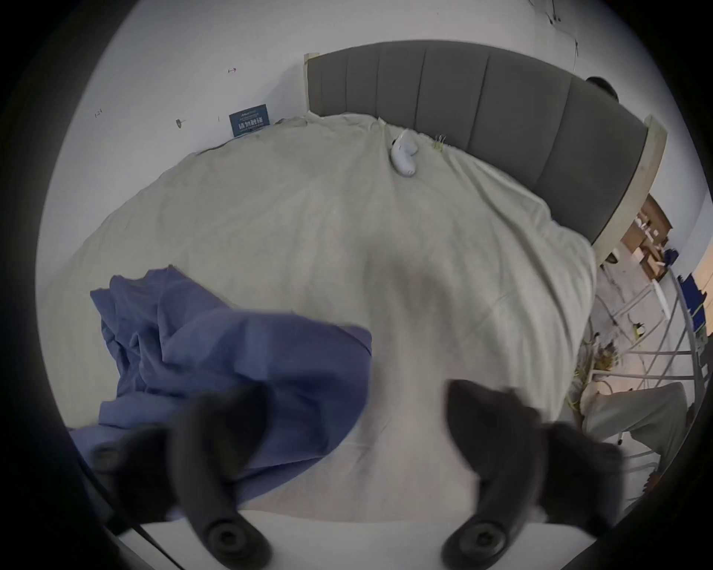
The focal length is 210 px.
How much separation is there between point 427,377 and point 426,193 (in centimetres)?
27.4

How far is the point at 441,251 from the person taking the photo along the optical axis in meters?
0.236

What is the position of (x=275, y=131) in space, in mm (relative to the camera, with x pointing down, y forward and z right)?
(-529, 561, -281)

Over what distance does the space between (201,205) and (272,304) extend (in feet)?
0.929

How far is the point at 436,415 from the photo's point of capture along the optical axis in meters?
0.140

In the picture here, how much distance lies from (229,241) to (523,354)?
37.3 cm

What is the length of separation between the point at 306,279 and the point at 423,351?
132 mm

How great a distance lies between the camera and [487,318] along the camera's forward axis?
0.189 metres

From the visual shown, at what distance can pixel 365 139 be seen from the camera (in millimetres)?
425

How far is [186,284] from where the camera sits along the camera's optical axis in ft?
0.623

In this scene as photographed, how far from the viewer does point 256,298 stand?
19.9 cm

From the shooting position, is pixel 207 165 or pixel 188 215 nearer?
pixel 188 215

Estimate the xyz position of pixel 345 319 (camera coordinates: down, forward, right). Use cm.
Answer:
(3.0, 18.8, -1.0)

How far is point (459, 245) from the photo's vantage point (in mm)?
243

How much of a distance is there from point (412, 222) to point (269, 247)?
183 mm

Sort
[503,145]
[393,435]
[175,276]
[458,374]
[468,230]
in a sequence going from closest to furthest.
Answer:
[393,435] → [458,374] → [175,276] → [468,230] → [503,145]

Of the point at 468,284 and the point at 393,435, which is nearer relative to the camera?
the point at 393,435

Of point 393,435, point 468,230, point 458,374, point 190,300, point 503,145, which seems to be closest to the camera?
point 393,435

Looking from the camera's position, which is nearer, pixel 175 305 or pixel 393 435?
pixel 393 435

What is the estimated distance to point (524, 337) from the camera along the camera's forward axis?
0.175m

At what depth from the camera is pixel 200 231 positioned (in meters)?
0.257

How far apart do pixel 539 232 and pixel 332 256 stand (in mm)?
339

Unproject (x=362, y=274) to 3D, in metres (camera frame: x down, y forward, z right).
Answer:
(-0.011, 0.214, 0.005)
